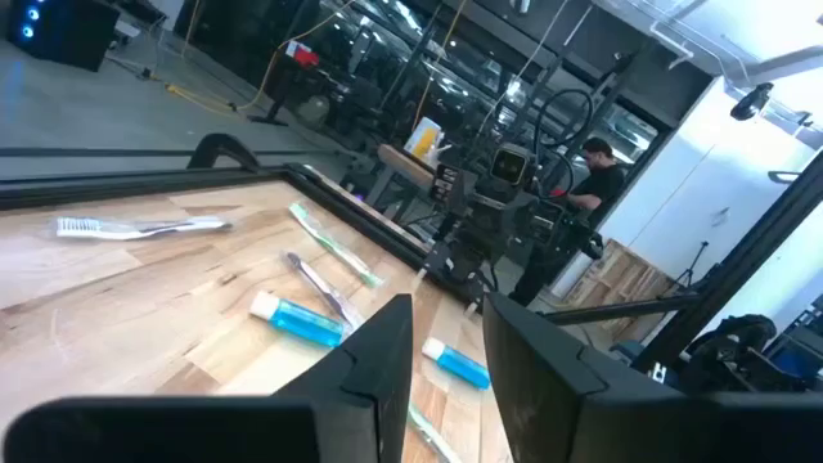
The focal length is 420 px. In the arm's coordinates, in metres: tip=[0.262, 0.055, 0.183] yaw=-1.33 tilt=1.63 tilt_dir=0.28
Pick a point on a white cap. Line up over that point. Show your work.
White cap: pixel (432, 346)
Spot straight below the gripper: below the image
Gap right in the image ≈ 0.130 m
Gap up in the image ≈ 0.356 m
Image right, in the arm's axes = (cos(yaw), sin(yaw)) = (cos(-1.33), sin(-1.33)) = (0.238, -0.971)
Image up, in the arm's axes = (-sin(yaw), cos(yaw)) = (0.971, 0.238)
Move = gap right * image right + gap up * image up = 0.130 * (0.238, -0.971) + 0.356 * (0.971, 0.238) = (0.377, -0.042) m
Target = tip + move = (0.262, 0.055) + (0.377, -0.042) = (0.639, 0.013) m
Length of the move = sqrt(0.377^2 + (-0.042)^2) = 0.379 m
Lined up before the move (within 0.02 m)? 0.379 >= 0.02, so no
